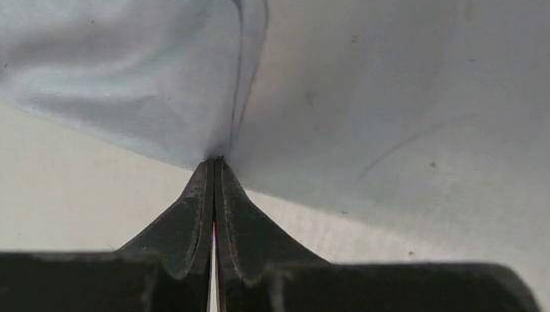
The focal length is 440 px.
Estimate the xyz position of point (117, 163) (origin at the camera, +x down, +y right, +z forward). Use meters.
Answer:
(0.003, -0.062, 0.163)

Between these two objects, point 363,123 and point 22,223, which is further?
point 22,223

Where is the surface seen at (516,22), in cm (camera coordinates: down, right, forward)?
(-3.1, 5.6, 10.7)

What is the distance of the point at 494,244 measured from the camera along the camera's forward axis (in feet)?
0.451

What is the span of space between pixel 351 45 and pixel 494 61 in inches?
1.35

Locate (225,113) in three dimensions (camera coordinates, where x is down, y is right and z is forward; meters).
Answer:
(-0.014, -0.016, 0.140)

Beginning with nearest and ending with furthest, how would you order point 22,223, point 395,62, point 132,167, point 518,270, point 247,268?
point 247,268 < point 395,62 < point 518,270 < point 132,167 < point 22,223

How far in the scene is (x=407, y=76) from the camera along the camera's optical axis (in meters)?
0.119

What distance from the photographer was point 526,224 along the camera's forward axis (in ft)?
0.432

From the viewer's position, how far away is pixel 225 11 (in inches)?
4.84

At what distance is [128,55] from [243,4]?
0.044m

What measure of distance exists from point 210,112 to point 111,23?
0.044 metres

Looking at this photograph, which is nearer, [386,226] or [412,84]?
[412,84]

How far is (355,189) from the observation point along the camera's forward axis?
141 millimetres

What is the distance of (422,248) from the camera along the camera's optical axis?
145 millimetres

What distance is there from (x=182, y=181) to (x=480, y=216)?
0.096m

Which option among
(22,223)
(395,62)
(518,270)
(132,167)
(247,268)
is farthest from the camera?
(22,223)

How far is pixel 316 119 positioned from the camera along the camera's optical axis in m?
0.132

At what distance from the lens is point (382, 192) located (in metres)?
0.139

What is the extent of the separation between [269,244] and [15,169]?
0.153 meters

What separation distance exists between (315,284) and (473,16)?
97 millimetres

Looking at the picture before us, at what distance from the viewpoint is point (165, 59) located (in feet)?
0.441

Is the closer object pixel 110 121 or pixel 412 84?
pixel 412 84
